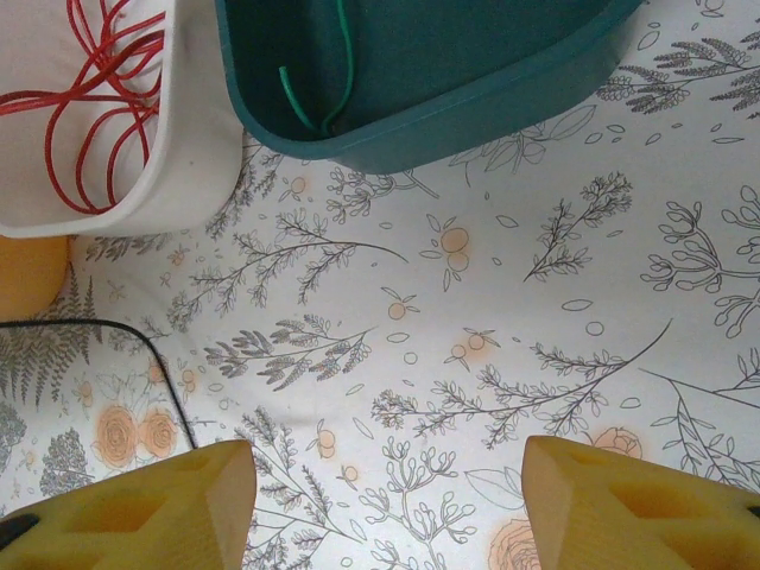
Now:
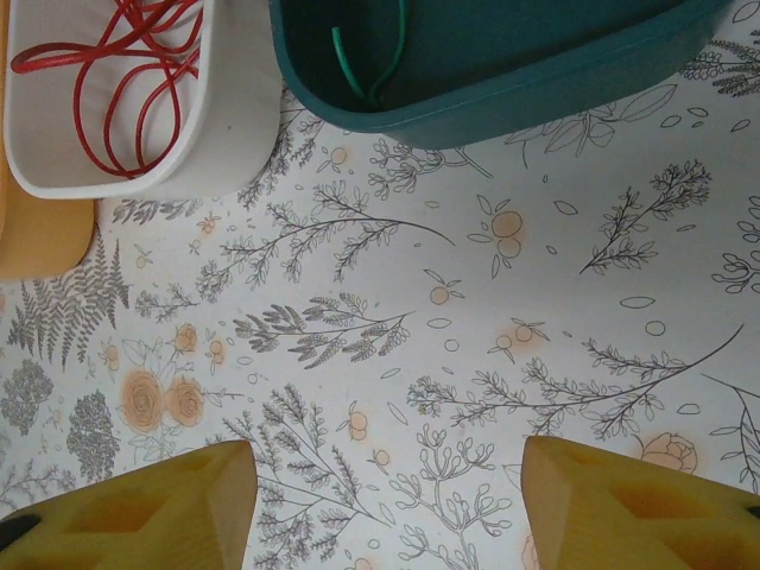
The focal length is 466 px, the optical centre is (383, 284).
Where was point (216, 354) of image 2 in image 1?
[188, 383]
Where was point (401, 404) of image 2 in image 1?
[366, 419]
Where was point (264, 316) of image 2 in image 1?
[233, 342]
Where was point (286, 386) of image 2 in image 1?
[257, 409]
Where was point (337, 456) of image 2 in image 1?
[308, 475]
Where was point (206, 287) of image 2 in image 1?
[177, 318]
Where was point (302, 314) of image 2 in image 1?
[269, 337]
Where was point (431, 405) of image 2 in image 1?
[394, 418]
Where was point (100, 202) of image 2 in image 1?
[73, 241]
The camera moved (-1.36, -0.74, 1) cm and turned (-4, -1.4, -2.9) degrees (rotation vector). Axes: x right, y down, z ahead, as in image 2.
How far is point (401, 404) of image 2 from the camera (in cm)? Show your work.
In image 1: (366, 419)
Lens distortion: small
Without the rotation = (366, 419) rotated by (4, 1.4, 2.9) degrees = (372, 384)
Disparity in x = 372 - 401 = -29 px
Pixels from centre = 372 - 383 = -11 px
Depth = (focal length * move right - pixels from centre * move ahead) / disparity = (466 * (-1.36) - (-11) * 1) / (-29) = (-633.76 - (-11)) / (-29) = -622.76 / (-29) = 21.5 cm
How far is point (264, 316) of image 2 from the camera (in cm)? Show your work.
In image 1: (233, 342)
Lens distortion: small
Without the rotation = (233, 342) rotated by (4, 1.4, 2.9) degrees = (244, 302)
Disparity in x = 244 - 264 = -20 px
Pixels from centre = 244 - 383 = -139 px
Depth = (focal length * move right - pixels from centre * move ahead) / disparity = (466 * (-1.36) - (-139) * 1) / (-20) = (-633.76 - (-139)) / (-20) = -494.76 / (-20) = 24.7 cm
